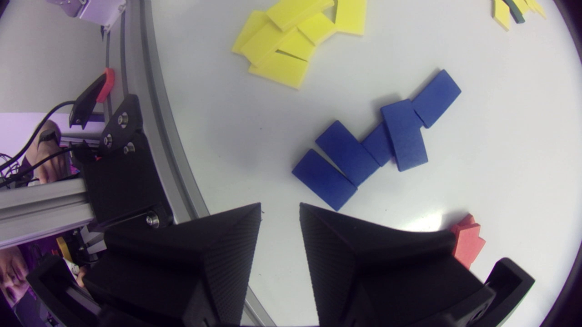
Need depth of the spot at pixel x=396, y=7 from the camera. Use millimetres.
The depth is 114 mm.
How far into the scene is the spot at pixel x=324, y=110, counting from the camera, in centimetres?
Estimated at 13.8 cm.
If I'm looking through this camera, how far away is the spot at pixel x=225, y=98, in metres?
Estimated at 0.161 m.
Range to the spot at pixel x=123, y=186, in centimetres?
11.5 cm or so.
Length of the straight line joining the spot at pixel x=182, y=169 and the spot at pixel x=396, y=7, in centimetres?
22.4 cm
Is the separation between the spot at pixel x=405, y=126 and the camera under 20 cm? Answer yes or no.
yes
